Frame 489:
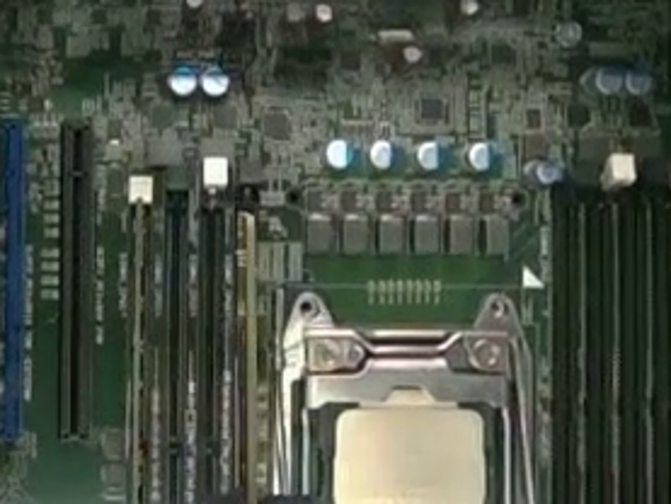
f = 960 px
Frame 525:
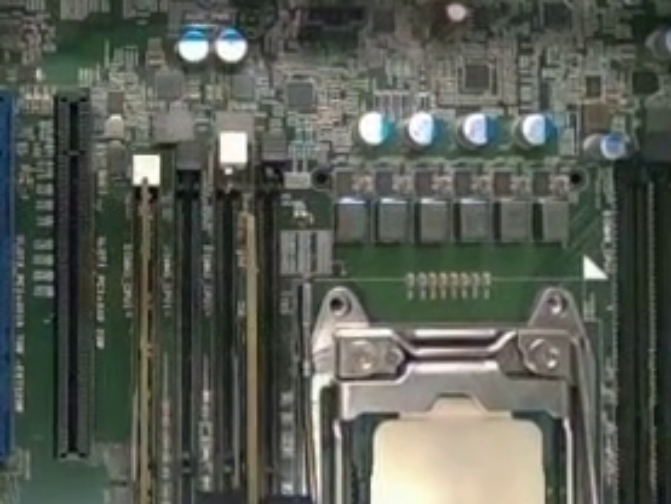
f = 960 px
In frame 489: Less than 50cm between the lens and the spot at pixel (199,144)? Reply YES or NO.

YES

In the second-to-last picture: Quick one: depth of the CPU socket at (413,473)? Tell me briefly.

Somewhere near 28.6cm.

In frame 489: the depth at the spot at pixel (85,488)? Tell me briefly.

27.7cm.

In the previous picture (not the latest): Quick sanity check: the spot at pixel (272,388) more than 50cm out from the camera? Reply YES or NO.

NO

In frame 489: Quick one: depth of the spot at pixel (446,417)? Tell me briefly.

About 28.7cm.

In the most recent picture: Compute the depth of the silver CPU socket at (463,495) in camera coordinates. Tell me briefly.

Approximately 25.1cm.

